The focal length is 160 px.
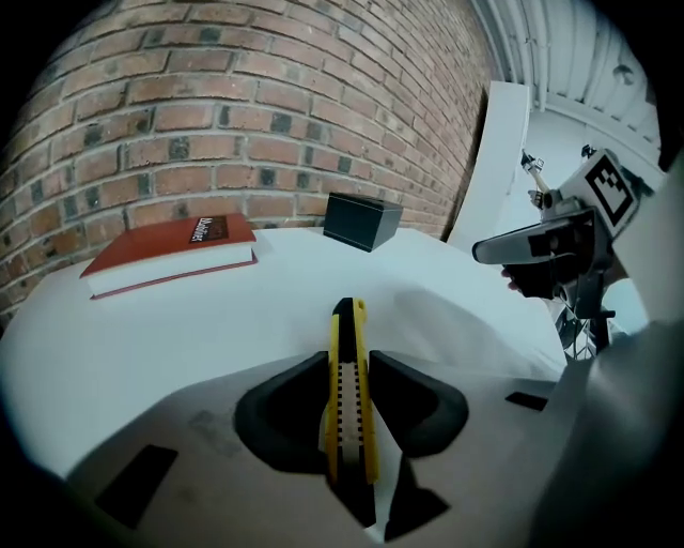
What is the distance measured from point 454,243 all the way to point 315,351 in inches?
44.31

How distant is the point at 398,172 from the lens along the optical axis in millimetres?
492

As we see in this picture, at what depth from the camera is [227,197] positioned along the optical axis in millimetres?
256

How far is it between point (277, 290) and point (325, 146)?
1.132 feet

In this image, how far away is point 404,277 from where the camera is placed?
26.6cm

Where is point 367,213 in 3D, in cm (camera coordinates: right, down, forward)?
(4.2, -11.2, 28.9)

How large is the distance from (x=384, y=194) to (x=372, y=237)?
29.8 centimetres

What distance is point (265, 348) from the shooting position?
11.7cm

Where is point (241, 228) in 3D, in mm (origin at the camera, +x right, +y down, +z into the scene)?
(-158, -69, 216)

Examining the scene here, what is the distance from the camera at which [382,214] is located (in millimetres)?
278

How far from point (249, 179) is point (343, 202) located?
0.195 m

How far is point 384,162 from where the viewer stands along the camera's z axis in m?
0.435

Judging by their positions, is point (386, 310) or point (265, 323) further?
point (386, 310)

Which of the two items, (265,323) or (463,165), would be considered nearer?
(265,323)

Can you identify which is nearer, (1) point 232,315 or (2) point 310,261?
(1) point 232,315

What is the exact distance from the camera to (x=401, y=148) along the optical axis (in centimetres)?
44.1

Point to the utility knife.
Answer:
[346, 401]

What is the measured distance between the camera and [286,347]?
0.403 feet
